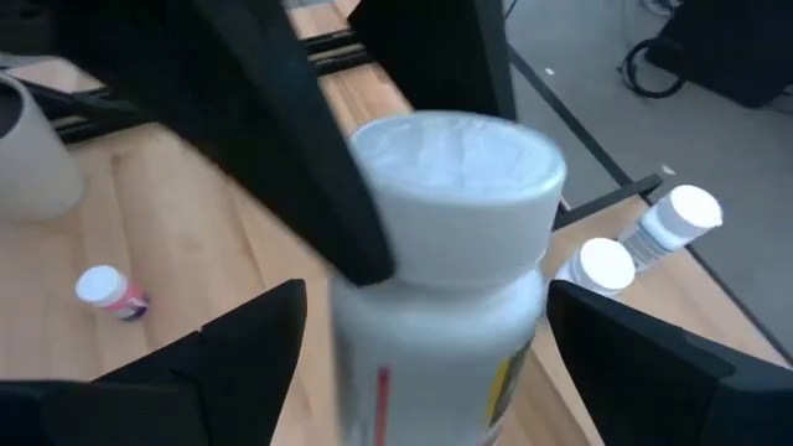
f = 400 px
Suppose the picture is rotated 270 degrees clockwise. Is the cap seen at 100,286 then in the bottom or top half?
(a) bottom (b) top
-> (a)
Discarding the one that sits higher in the picture, which of the cap seen at 100,286 or the white bottle seen at 684,216 is kept?
(a) the cap (b) the white bottle
-> (a)
Mirror the photo across its vertical centre line. From the white bottle seen at 684,216, which way is the cap seen at 100,286 now, right or left?
(a) right (b) left
-> (a)
Which side of the white bottle seen at 684,216 is its far side from the gripper, left or right, as the camera sees it?
(a) right (b) left
-> (a)
If you spun the picture half a turn, which of the white bottle seen at 684,216 or the cap seen at 100,286 would sit higher in the frame?
(a) the cap (b) the white bottle
-> (a)
